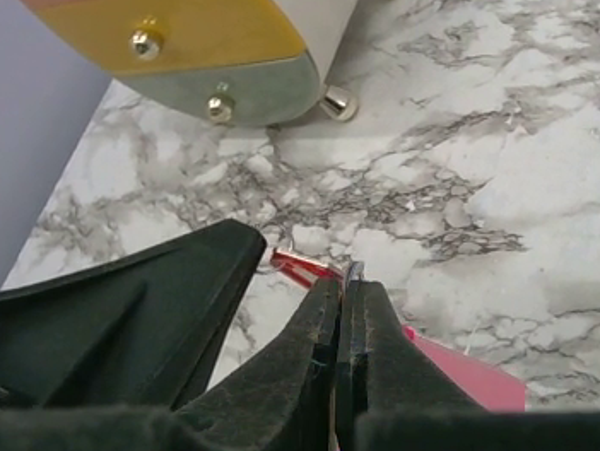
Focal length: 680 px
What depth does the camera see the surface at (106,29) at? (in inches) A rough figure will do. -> 20 in
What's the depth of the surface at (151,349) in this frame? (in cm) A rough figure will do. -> 20 cm
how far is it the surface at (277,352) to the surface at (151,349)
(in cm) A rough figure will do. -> 11 cm
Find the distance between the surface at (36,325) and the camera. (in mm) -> 207 mm
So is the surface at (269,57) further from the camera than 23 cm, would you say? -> Yes
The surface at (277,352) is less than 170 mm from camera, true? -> Yes
